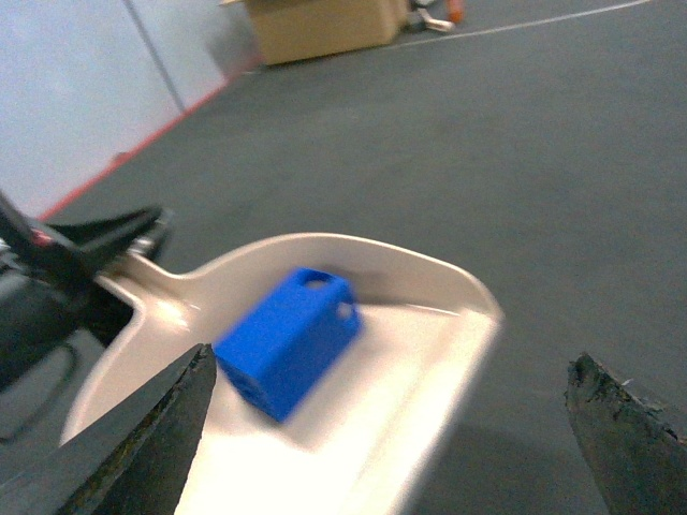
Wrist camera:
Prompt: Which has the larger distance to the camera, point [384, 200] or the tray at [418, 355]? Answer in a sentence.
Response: Depth comparison of point [384, 200] and the tray at [418, 355]: the farther is point [384, 200].

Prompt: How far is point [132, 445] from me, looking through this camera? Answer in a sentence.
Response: By my estimate, point [132, 445] is 70 mm from the camera.

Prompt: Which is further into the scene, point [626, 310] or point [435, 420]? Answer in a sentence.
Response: As for point [626, 310] and point [435, 420], the farther away is point [626, 310].

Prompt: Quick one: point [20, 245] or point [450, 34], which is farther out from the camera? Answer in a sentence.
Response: From the camera's viewpoint, the farther of point [450, 34] and point [20, 245] is point [450, 34].

